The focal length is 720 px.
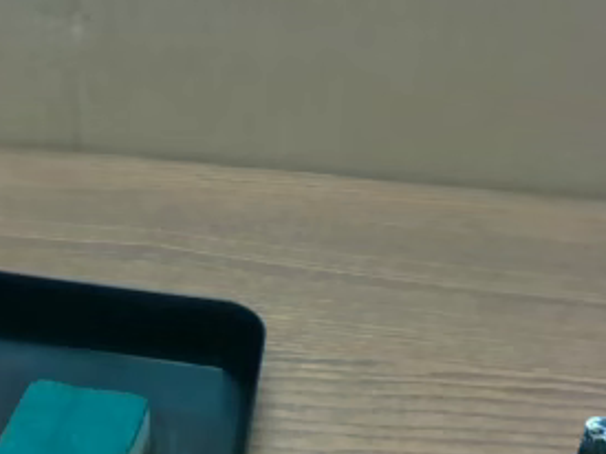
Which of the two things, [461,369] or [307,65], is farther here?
[307,65]

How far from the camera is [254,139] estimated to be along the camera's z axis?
1.980ft

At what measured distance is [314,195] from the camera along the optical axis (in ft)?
1.938

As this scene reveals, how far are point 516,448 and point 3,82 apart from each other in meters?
0.476

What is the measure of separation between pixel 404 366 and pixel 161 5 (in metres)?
0.330

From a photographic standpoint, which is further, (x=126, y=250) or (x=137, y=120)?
(x=137, y=120)

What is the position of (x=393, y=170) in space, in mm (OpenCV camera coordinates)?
(75, -48, 616)

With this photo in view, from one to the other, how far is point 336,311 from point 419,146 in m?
0.209

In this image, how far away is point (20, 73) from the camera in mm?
576

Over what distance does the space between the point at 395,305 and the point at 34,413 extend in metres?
0.240

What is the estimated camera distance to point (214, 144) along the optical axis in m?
0.605

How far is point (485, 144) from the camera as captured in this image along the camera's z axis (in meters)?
0.601

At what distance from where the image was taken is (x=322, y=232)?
0.536 m

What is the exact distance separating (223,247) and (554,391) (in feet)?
0.739

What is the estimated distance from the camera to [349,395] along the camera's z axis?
38.3 cm

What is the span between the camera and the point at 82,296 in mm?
370

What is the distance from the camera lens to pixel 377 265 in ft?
1.651

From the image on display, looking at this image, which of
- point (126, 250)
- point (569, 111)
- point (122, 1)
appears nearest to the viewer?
point (126, 250)

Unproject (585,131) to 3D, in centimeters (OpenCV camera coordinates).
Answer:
(22.3, -7.7, 59.4)

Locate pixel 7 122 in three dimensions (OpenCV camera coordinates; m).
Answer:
(-0.259, -0.092, 0.599)

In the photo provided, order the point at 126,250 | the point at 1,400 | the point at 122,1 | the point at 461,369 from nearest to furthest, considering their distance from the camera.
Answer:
1. the point at 1,400
2. the point at 461,369
3. the point at 126,250
4. the point at 122,1

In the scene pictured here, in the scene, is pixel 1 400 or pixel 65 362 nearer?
pixel 1 400

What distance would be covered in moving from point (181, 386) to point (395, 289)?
0.558 feet
